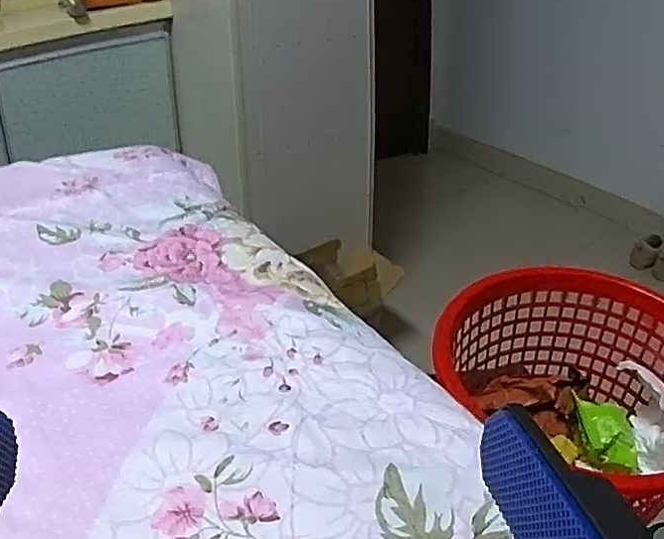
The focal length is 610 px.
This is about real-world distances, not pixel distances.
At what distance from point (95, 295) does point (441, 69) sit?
2.37m

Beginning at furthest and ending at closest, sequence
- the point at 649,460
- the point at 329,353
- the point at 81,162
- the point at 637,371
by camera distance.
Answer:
the point at 81,162, the point at 637,371, the point at 649,460, the point at 329,353

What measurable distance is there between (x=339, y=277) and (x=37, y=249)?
0.90m

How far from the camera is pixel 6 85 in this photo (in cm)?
102.3

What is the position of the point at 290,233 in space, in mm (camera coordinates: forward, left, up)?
(1267, 85, 74)

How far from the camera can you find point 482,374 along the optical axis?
435 mm

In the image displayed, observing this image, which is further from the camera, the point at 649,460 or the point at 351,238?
the point at 351,238

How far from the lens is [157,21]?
3.808 feet

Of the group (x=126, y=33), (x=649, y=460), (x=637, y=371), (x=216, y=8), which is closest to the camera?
(x=649, y=460)

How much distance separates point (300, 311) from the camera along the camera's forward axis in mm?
349

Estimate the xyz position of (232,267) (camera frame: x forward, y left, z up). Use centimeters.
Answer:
(39.5, 6.5, 0.1)

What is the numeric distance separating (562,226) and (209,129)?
4.351 feet

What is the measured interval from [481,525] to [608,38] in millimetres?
2016

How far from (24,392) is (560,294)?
0.36m

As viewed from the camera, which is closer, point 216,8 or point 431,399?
point 431,399

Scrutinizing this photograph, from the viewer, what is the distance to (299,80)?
1.12 meters

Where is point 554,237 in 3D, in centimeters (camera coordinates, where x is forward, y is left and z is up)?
(192.7, -73.5, 9.9)

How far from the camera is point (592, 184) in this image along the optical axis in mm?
2088

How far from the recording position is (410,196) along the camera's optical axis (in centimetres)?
219.8

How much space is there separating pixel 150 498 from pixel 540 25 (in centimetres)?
220.0

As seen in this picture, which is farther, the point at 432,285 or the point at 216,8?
the point at 432,285

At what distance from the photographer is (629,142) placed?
1904 millimetres

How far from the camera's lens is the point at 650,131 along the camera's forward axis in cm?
181.8
